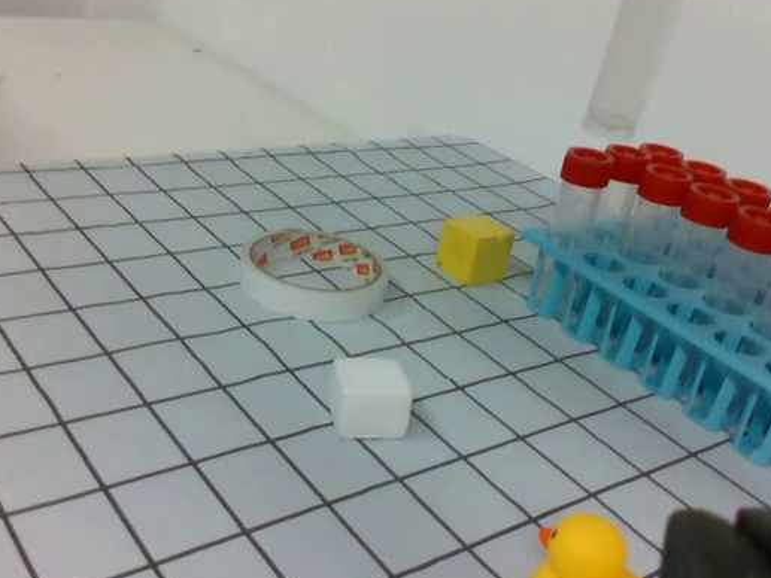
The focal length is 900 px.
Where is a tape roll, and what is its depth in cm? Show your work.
Pixel: (267, 251)
Endpoints: (242, 266), (387, 285)
Apparent size = sqrt((387 - 242)^2 + (285 - 266)^2) = 146 px
True size ≈ 8.9 cm
Distance = focal length * true size / apparent size = 900 * 8.9 / 146 = 54.9 cm
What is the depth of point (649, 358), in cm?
50.9
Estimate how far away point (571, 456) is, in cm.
44.1
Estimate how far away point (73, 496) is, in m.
0.366
